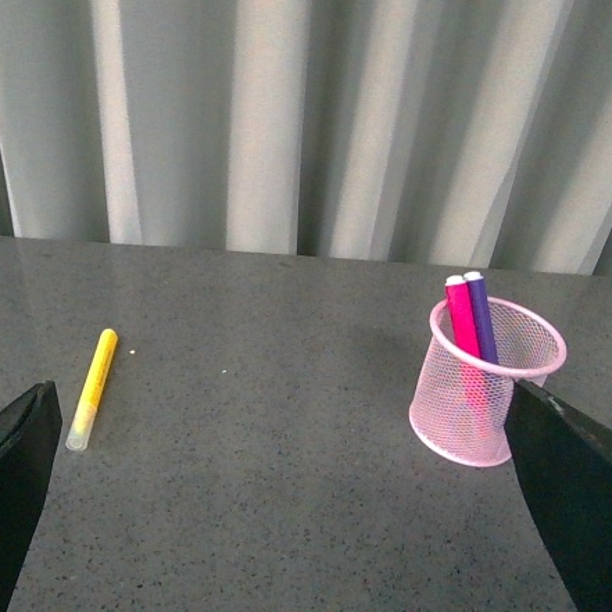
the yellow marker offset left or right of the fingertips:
4.6 in to the left.
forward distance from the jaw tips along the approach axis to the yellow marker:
8.9 in.
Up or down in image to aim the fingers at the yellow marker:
Down.
